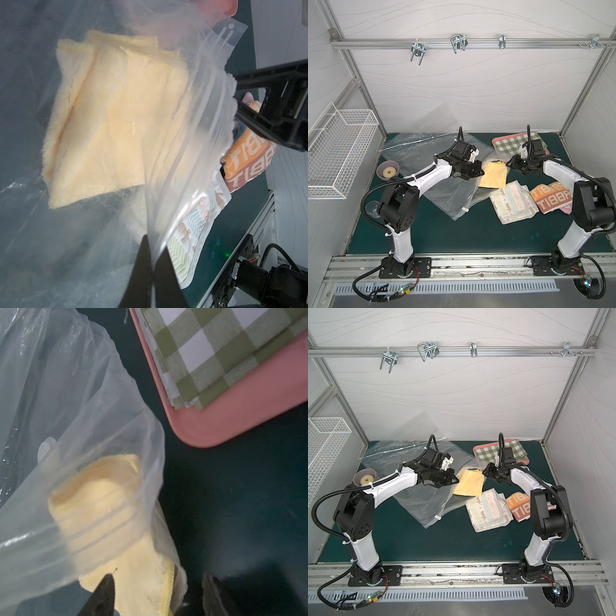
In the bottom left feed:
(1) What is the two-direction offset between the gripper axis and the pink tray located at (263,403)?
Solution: To face the pink tray located at (263,403) head-on, the hand should translate 83 mm to the right and 68 mm up.
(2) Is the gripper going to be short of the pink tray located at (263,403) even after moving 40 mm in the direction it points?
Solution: yes
